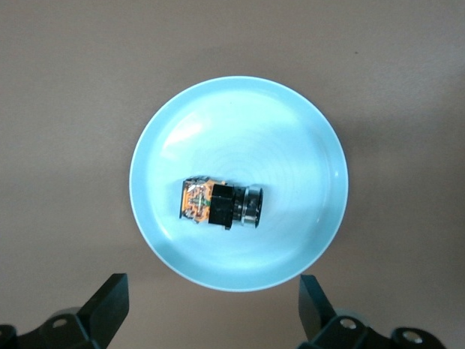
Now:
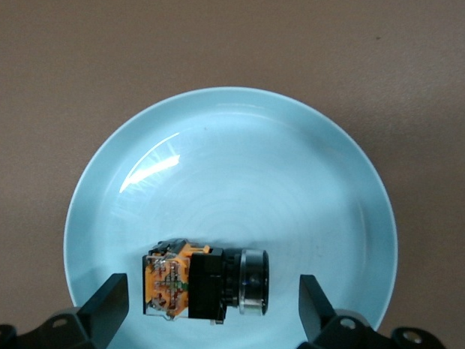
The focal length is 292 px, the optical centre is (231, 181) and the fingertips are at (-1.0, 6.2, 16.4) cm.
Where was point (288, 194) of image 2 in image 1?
[281, 154]
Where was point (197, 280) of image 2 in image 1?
[216, 200]
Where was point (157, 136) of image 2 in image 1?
[197, 104]
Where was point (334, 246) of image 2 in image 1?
[307, 192]
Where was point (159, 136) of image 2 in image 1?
[198, 104]
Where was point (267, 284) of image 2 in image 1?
[260, 208]
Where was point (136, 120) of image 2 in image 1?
[182, 95]
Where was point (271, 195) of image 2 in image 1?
[270, 153]
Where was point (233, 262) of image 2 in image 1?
[240, 192]
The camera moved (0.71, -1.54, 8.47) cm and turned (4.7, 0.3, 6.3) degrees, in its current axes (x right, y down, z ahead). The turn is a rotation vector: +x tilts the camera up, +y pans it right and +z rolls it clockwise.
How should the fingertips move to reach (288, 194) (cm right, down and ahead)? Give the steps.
Match in image 1: (281, 154)
Lens distortion: small
With the camera's turn undone = (281, 154) rotated by (-4.7, -0.3, -6.3) degrees = (277, 173)
Parallax in y = 173 − 194 = -21 px
Pixels from centre = 173 − 181 = -8 px
Depth = (focal length × move down − pixels from centre × move ahead) ÷ parallax = (292 × (-1.54) − (-8) × 8.47) ÷ (-21) = (-449.68 − (-67.76)) ÷ (-21) = -381.92 ÷ (-21) = 18.2 cm
Right of the camera = (x − centre x) × depth ÷ focal length = (288 − 231) × 18.2 ÷ 292 = 3.6 cm
Down from the camera = (y − centre y) × depth ÷ focal length = (194 − 181) × 18.2 ÷ 292 = 0.8 cm
From the fingertips = (right, down, depth) − fingertips = (3.6, 0.8, 18.2) − (-1.0, 6.2, 16.4) = (4.6, -5.4, 1.8) cm
Would closing now pinch that exact spot? no
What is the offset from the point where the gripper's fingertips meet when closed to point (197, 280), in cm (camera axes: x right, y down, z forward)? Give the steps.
Match in image 1: (216, 200)
Lens distortion: small
With the camera's turn undone = (216, 200) rotated by (-4.7, -0.3, -6.3) degrees = (218, 226)
Parallax in y = 226 − 280 = -54 px
Pixels from centre = 226 − 181 = 45 px
Depth = (focal length × move down − pixels from centre × move ahead) ÷ parallax = (292 × (-1.54) − 45 × 8.47) ÷ (-54) = (-449.68 − 381.15) ÷ (-54) = -830.83 ÷ (-54) = 15.4 cm
Right of the camera = (x − centre x) × depth ÷ focal length = (197 − 231) × 15.4 ÷ 292 = -1.8 cm
Down from the camera = (y − centre y) × depth ÷ focal length = (280 − 181) × 15.4 ÷ 292 = 5.2 cm
From the fingertips = (right, down, depth) − fingertips = (-1.8, 5.2, 15.4) − (-1.0, 6.2, 16.4) = (-0.8, -1.0, -1.0) cm
Would closing now pinch that exact spot? maybe
